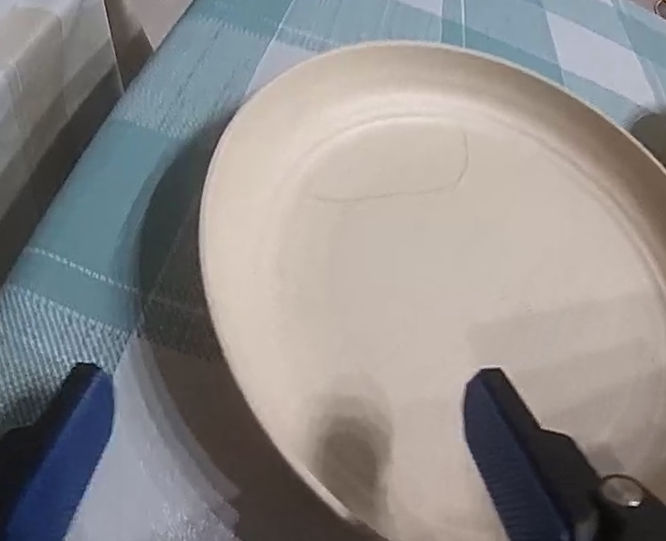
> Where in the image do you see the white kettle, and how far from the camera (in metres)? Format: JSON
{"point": null, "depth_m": null}
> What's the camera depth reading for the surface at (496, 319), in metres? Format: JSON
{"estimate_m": 0.206}
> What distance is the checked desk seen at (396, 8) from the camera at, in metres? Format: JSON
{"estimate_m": 0.321}
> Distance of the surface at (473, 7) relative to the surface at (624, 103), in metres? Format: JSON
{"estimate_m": 0.121}
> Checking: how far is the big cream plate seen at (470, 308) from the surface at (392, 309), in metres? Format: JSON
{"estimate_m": 0.031}
